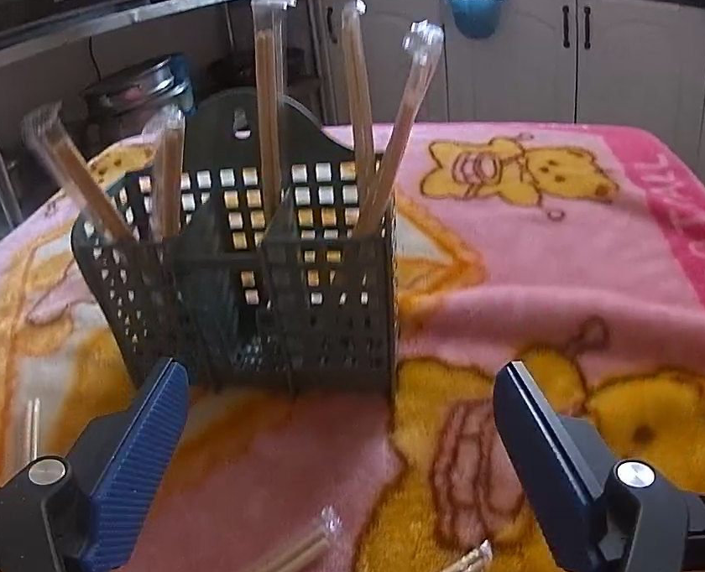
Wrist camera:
From where the picture was taken, the spot at pixel (584, 298) is about 13 in away.
Judging by eye, the spot at pixel (6, 184) is 29 in from the camera.
Judging by eye, the spot at pixel (531, 70) is 54 in from the camera.
The camera's distance to the spot at pixel (493, 23) is greater than its distance to the spot at pixel (524, 221) by 33 in.
